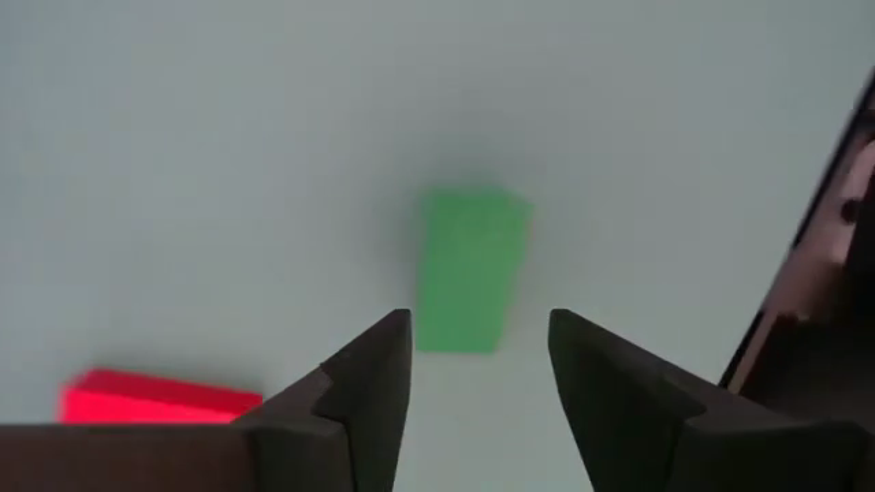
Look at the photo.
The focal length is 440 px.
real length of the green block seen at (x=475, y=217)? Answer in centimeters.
5.9
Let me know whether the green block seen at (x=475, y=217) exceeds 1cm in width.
yep
